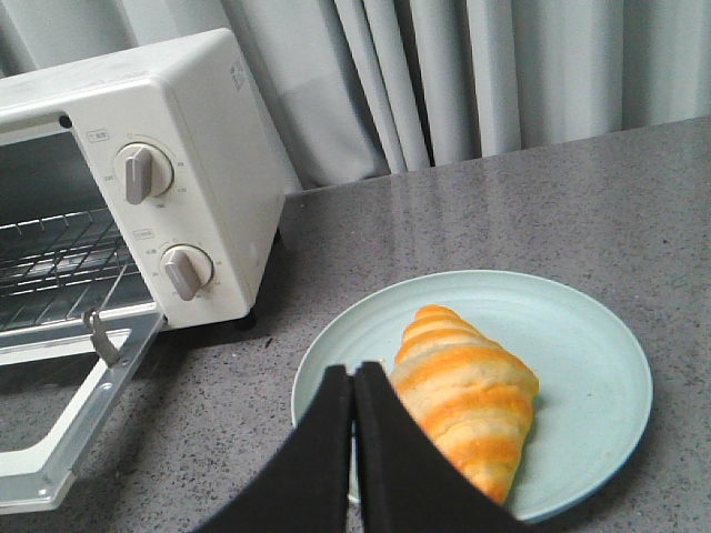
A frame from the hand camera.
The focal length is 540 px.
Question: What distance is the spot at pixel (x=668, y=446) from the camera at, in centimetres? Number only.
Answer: 27.3

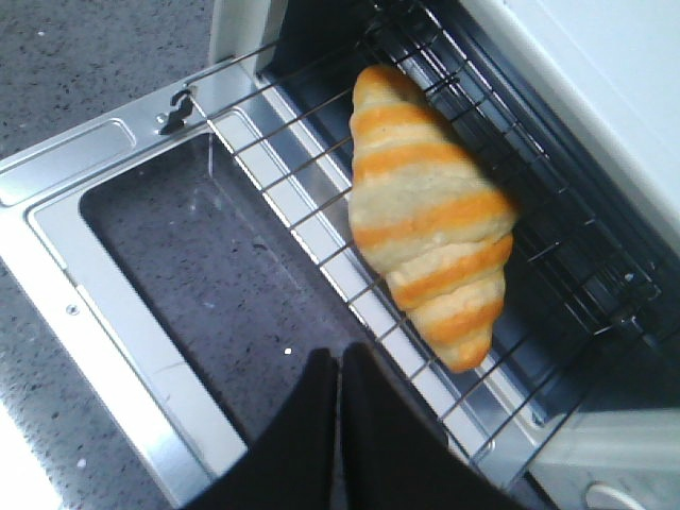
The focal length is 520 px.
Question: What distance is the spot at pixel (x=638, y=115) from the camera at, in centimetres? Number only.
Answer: 16.6

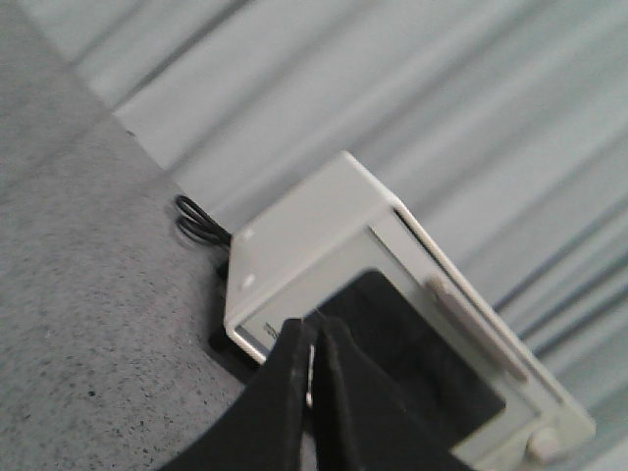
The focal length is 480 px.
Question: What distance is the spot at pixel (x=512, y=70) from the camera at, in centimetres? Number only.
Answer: 68.8

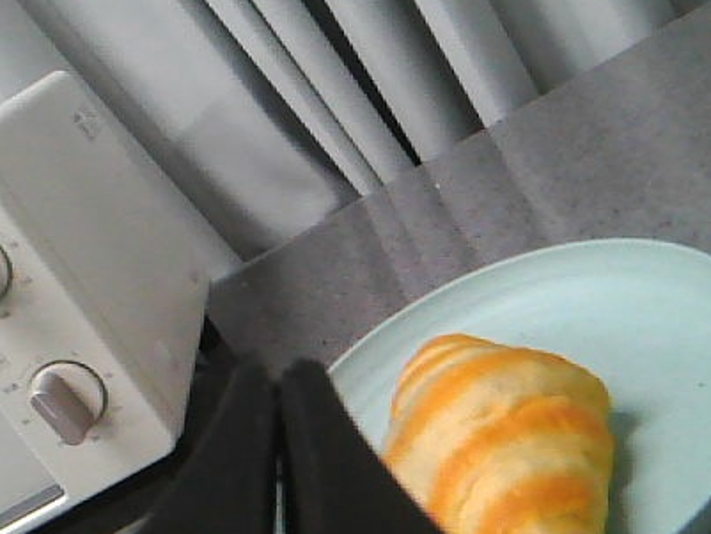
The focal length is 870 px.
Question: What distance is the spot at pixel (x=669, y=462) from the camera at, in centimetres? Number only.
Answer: 29.0

